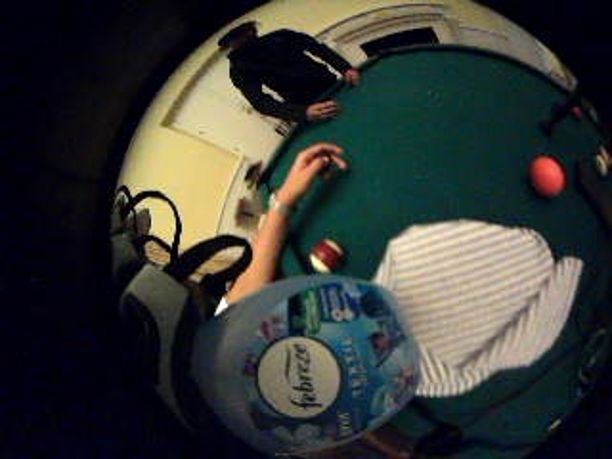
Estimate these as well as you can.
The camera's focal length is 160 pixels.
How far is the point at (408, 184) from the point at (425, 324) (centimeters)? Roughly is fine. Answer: ~22 cm
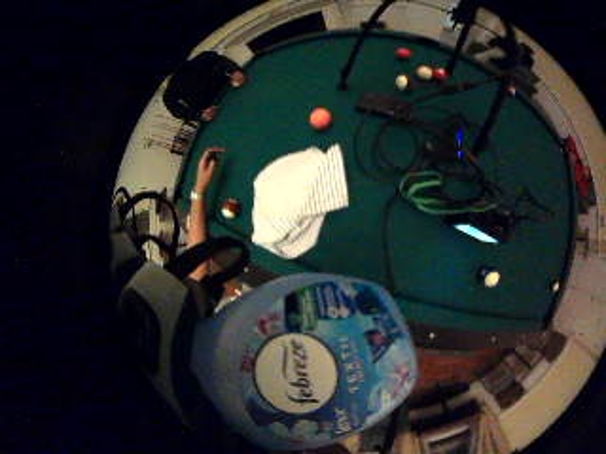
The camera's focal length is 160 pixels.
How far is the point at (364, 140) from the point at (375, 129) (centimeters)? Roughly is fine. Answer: ~5 cm
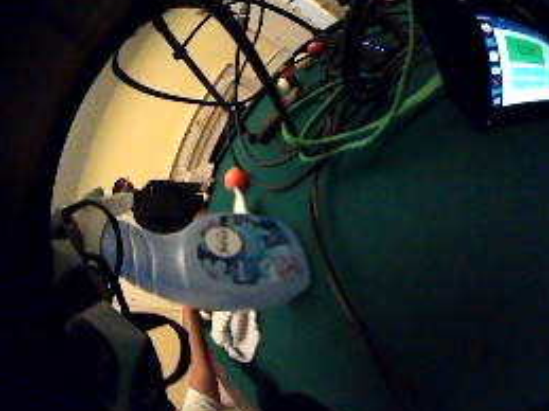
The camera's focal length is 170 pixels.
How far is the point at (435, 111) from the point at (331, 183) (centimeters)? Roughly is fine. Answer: ~13 cm
